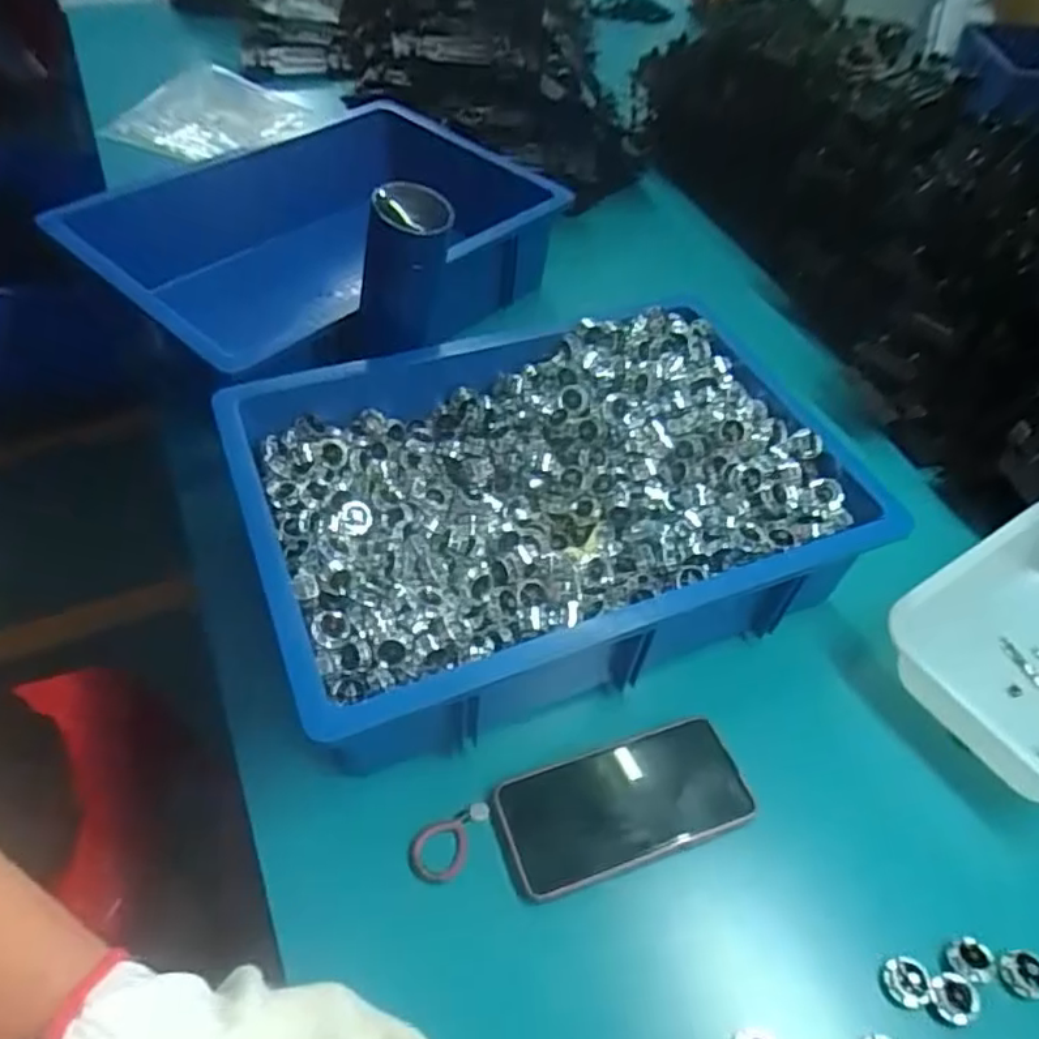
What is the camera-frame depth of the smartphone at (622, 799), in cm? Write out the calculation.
Edge pixels: (502, 851), (734, 760)
Real size across the view ≈ 16.7 cm
Size in pixels = √((734 − 502)² + (851 − 760)²) = 249 px
Focal length ≈ 780 px
Depth = focal length × real size ÷ size in pixels = 780 × 16.7 ÷ 249 = 52.3 cm
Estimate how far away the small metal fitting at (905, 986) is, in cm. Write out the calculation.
Edge pixels: (905, 955), (905, 1009)
Real size across the view ≈ 3.2 cm
Size in pixels = 1009 − 955 = 54 px
Depth = focal length × real size ÷ size in pixels = 780 × 3.2 ÷ 54 = 46.2 cm
